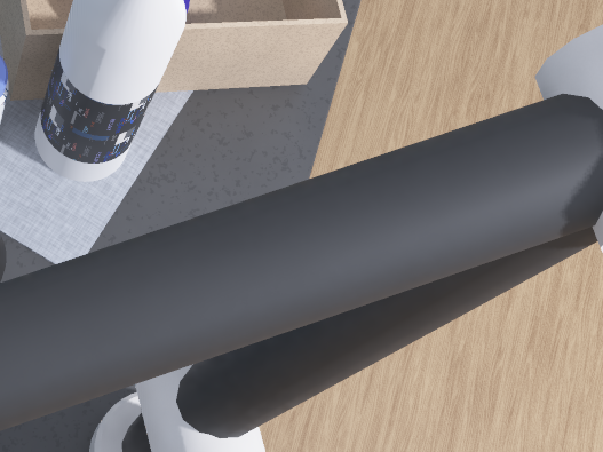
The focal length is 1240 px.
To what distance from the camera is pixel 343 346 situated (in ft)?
2.410

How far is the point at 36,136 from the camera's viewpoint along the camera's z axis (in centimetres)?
113.5

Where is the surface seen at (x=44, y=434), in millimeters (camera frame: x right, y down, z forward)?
(-218, 176, 1044)

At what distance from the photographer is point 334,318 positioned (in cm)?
72.9

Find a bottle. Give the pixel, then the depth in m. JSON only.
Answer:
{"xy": [110, 61], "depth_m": 0.944}

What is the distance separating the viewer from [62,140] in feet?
3.541

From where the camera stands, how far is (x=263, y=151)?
1.217 meters

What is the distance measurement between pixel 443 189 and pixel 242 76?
0.695 meters

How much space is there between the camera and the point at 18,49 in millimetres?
1081

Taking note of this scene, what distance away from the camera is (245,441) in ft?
2.899

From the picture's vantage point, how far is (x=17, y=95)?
1.141m

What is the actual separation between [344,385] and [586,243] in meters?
1.447

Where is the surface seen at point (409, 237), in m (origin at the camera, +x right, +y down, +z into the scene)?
(0.046, 0.005, 0.535)
